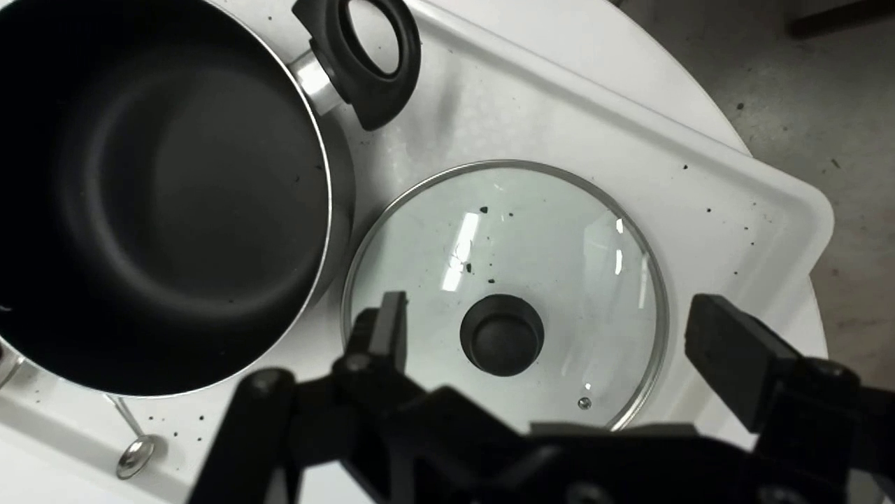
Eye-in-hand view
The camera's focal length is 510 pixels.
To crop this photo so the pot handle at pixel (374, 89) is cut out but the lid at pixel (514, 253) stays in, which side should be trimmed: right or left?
Left.
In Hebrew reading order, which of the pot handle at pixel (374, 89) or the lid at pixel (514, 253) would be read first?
The lid.
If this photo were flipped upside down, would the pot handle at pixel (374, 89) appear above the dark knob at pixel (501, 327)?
No.
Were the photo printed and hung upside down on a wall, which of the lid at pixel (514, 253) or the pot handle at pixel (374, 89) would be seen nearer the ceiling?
The lid.
